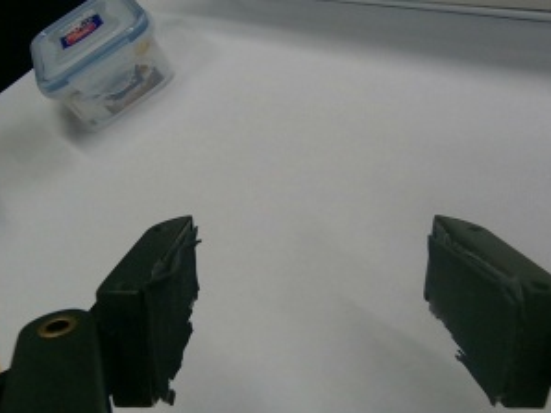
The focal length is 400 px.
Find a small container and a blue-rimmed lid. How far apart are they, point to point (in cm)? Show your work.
Small container: pixel (100, 63), depth: about 27.6 cm
Blue-rimmed lid: pixel (104, 25), depth: about 30.0 cm
Difference in the image plane: about 3.9 cm
Depth difference = 30.0 - 27.6 = 2.4 cm
Straight-line distance = sqrt(difference in the image plane^2 + depth difference^2) = sqrt(3.9^2 + 2.4^2) = 4.6 cm
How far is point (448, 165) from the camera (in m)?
0.18
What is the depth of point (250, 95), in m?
0.27
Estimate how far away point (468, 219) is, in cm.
16.6
